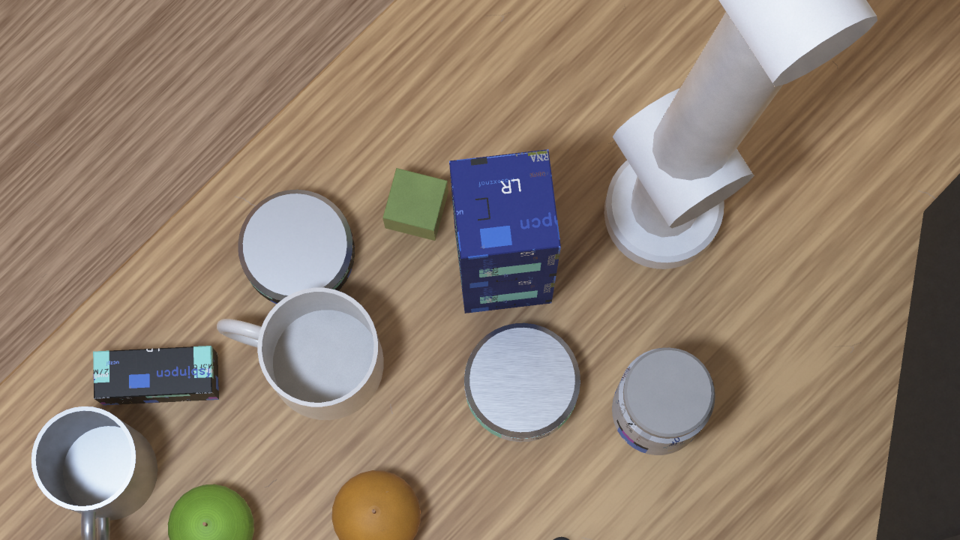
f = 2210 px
The real-world distance between the block seen at (415,204) and the can seen at (522,382) is approximately 0.15 meters.
Seen from the camera, the block seen at (415,204) lies at a depth of 1.63 meters.
Along the camera's viewing axis, the jar seen at (663,401) is 1.53 meters out.
Behind the can seen at (522,382), at a greater camera distance, sits the spot at (108,166), by 0.84 meters.
The z-distance from the camera to the mug seen at (316,352) is 1.65 meters.
The spot at (244,499) has a depth from the camera of 1.60 meters.
For the spot at (416,156) versus the spot at (28,22), the deeper object is the spot at (28,22).
Of the spot at (358,68) and the spot at (936,424), the one nearer the lens is the spot at (936,424).
